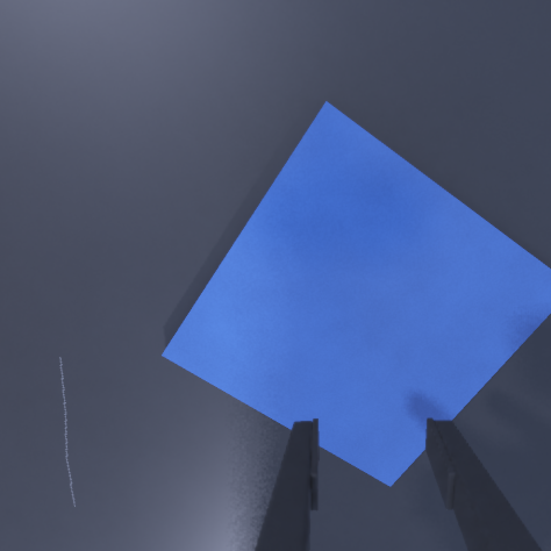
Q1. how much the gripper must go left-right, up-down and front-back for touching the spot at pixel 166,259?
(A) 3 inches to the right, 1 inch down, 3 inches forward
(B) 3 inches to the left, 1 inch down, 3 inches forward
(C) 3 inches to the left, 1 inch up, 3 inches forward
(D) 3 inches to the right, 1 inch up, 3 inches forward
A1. C

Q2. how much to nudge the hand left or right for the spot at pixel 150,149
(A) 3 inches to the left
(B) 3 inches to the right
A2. A

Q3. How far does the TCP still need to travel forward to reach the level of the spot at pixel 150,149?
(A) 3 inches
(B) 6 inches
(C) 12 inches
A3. A

